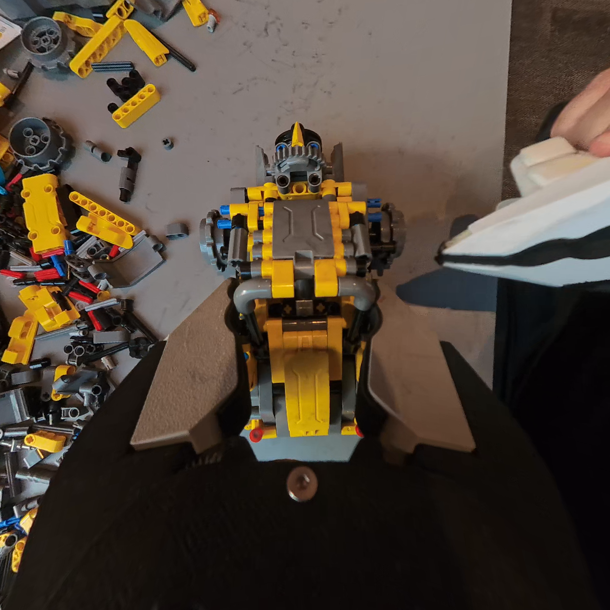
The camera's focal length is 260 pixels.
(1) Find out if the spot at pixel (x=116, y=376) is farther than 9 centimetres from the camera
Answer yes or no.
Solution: yes
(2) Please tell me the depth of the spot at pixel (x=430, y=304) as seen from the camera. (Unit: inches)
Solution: 7.4 inches
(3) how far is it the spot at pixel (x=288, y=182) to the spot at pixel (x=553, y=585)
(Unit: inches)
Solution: 5.8 inches
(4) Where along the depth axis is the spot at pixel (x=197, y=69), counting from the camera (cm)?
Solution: 20.2 centimetres
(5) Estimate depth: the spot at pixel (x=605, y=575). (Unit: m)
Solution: 0.206 metres
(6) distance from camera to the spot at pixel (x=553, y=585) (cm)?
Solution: 4.1 centimetres
